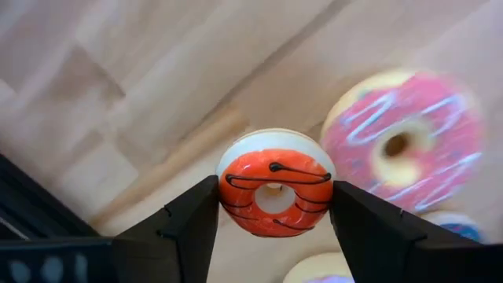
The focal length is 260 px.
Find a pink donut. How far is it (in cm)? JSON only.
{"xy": [418, 112], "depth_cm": 12.1}
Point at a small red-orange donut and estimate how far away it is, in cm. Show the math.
Location: (275, 159)
Opposite edges: (219, 183), (332, 183)
Apparent size = 332 - 219 = 113 px
Real size ~ 4.1 cm
Depth = focal length * real size / apparent size = 260 * 4.1 / 113 = 9.4 cm
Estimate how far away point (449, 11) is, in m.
0.128
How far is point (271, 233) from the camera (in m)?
0.099
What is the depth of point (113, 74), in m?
0.151
